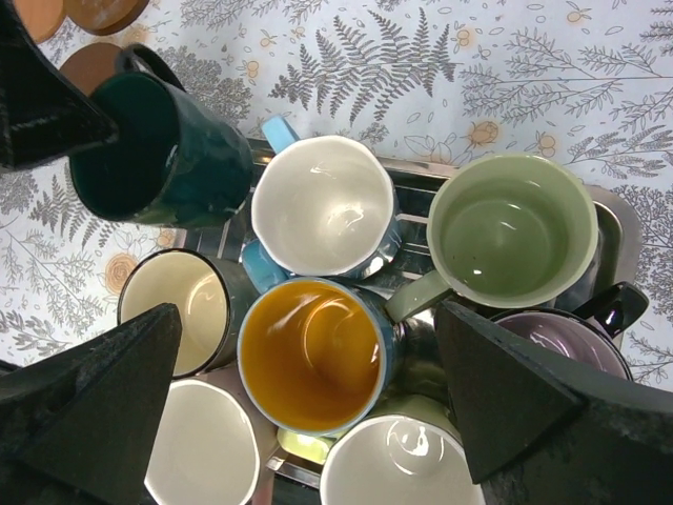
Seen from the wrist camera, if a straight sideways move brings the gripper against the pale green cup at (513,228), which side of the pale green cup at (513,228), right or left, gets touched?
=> left
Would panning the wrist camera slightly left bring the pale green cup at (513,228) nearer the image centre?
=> no
